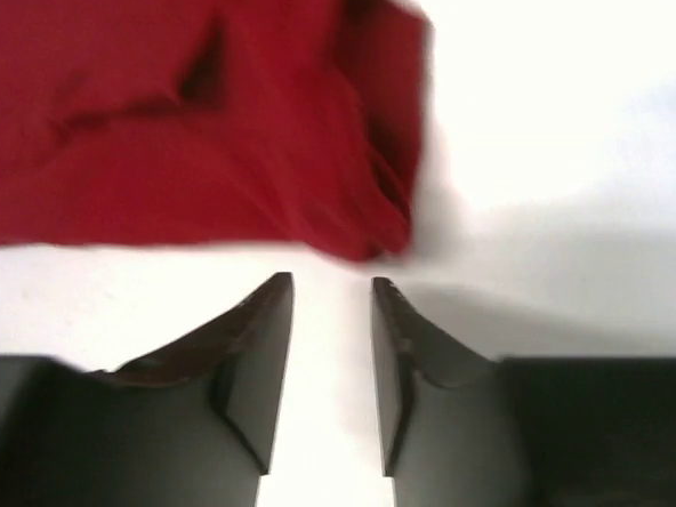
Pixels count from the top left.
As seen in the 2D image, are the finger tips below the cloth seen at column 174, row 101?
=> yes
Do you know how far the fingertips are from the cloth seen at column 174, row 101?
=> 12.0 centimetres
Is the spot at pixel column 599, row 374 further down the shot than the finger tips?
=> yes
